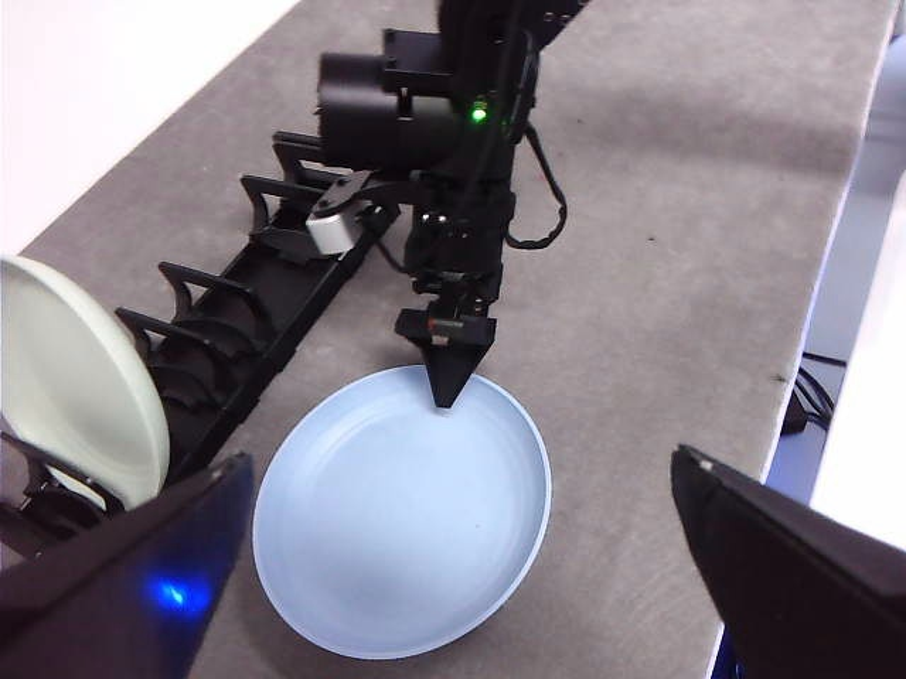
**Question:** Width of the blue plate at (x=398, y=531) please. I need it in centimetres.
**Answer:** 19.9 cm

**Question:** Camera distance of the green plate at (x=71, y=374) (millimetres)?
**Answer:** 463 mm

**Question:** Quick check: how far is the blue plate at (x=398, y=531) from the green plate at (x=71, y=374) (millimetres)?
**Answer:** 261 mm

